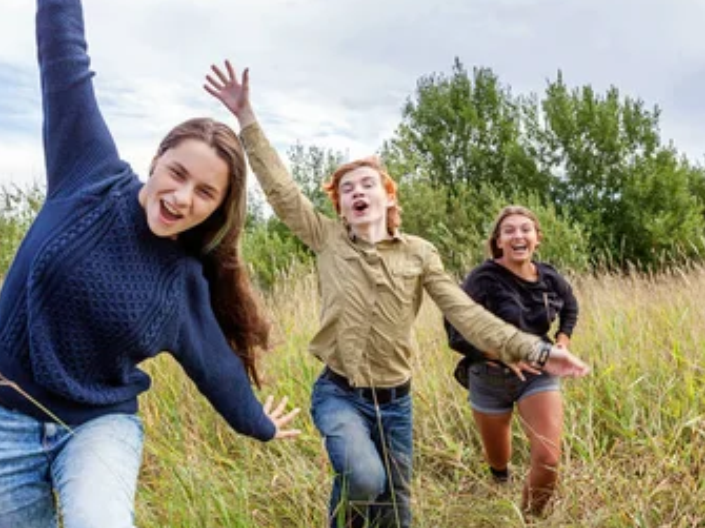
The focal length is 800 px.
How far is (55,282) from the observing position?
2.04 meters

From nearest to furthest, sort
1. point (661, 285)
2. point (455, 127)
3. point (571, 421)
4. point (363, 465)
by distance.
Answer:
point (363, 465)
point (571, 421)
point (661, 285)
point (455, 127)

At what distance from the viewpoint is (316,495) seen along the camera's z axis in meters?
3.49

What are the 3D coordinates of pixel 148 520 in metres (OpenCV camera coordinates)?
(-0.78, 0.98, 3.03)

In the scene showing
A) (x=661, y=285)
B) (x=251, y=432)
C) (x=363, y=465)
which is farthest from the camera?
(x=661, y=285)

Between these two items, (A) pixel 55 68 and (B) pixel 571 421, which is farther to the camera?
(B) pixel 571 421

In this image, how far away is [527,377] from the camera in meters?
3.68

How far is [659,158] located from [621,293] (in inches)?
816

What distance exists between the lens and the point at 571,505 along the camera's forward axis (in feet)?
10.8

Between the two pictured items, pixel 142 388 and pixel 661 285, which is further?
pixel 661 285

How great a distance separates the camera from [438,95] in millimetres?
28113

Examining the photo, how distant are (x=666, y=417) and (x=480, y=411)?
1.18 meters

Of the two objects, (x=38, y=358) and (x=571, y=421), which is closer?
(x=38, y=358)

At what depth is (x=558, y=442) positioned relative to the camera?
3.49 metres

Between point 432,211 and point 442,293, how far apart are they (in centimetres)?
1738

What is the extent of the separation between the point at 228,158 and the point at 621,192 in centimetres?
2630

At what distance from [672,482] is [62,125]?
8.47 ft

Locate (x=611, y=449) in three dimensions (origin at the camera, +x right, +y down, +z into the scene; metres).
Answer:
(1.38, 0.99, 4.34)

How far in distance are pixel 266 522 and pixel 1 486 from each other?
1.33 metres

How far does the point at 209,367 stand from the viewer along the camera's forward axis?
7.74ft

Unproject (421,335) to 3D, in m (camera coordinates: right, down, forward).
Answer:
(0.57, 0.59, 6.60)

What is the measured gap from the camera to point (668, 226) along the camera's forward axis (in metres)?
26.1

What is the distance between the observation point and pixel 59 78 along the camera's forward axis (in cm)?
224
